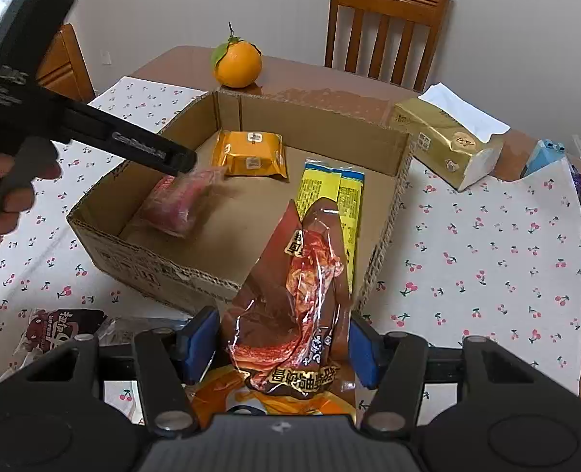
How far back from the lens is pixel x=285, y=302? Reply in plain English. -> Along the camera's viewing axis, pixel x=285, y=302 is 14.5cm out.
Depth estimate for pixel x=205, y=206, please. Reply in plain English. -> Pixel x=205, y=206 has a depth from the camera of 36.9cm.
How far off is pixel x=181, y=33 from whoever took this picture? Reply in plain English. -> The estimated depth of pixel x=181, y=33 from the camera is 139.4cm.
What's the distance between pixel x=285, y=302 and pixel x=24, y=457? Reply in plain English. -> distance from pixel x=285, y=302 to pixel x=24, y=457 is roughly 11.5cm
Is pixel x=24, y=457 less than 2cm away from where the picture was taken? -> no
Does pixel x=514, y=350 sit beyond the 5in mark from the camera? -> yes
